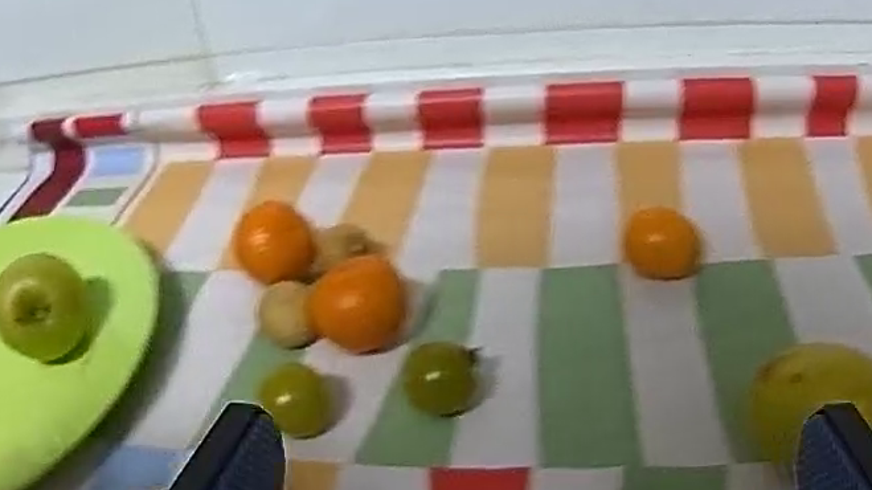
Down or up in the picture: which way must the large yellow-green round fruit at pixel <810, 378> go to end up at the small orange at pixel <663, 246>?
up
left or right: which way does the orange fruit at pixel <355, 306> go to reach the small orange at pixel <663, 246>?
right
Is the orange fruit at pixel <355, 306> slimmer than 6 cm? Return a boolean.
true
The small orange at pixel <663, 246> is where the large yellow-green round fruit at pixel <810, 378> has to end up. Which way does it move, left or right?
left
